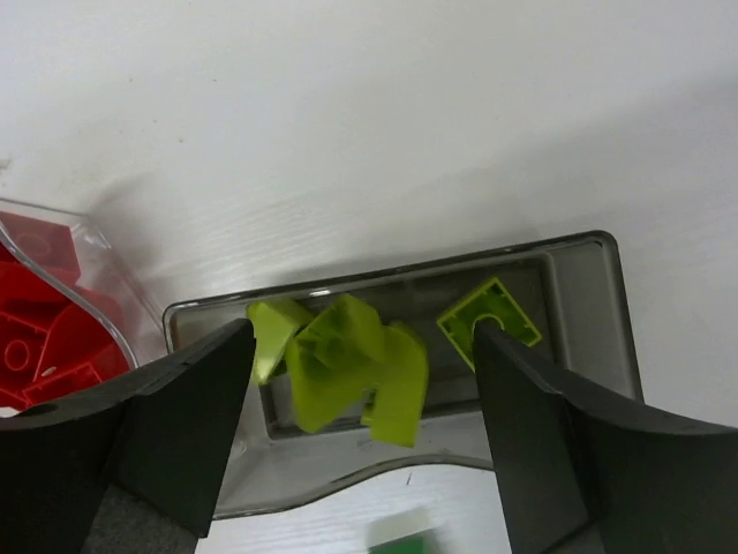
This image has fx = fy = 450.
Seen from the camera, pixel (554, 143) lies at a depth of 209 mm.
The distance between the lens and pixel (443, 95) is 214 mm.
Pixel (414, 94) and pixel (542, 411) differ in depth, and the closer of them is pixel (542, 411).
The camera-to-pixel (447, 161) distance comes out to 214 mm.
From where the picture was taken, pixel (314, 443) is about 223 mm away.
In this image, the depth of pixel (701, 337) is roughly 204 mm.
